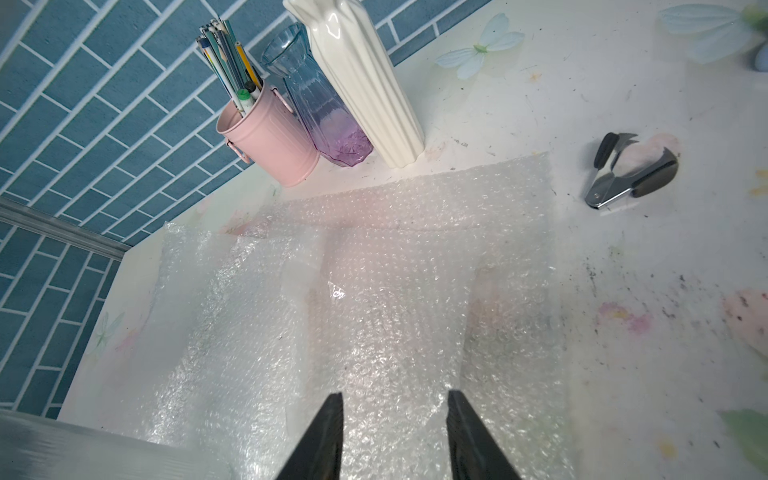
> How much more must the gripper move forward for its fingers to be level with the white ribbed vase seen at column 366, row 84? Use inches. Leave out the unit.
9.1
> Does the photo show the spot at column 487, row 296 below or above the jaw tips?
above
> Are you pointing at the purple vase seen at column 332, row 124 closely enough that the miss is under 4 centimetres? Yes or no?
no
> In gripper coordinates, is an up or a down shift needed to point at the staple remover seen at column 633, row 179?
up
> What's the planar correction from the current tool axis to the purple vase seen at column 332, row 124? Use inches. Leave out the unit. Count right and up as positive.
-2.8, +2.6
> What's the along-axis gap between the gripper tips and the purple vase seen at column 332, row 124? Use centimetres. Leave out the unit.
30.7
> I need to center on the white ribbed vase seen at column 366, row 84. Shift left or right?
left
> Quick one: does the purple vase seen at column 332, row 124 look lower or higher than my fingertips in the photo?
higher
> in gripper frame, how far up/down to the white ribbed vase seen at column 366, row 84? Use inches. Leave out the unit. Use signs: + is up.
+4.1
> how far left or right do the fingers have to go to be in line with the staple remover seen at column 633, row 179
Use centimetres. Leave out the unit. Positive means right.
+18.5
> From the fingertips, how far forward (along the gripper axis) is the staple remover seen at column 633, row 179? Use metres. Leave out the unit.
0.143
